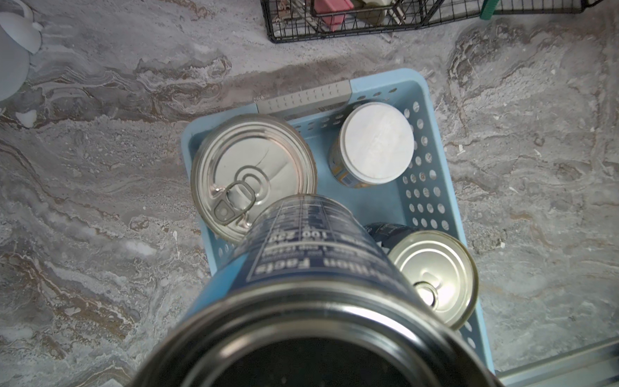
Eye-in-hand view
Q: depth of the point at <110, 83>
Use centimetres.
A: The depth is 26.2 cm.
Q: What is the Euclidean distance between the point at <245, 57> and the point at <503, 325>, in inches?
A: I'd say 16.9 in.
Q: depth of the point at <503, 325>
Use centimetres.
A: The point at <503, 325> sits about 28.4 cm away.
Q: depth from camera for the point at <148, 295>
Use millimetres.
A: Roughly 260 mm from the viewpoint.
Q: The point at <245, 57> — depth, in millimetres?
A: Approximately 272 mm.
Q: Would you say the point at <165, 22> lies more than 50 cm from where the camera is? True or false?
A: False.
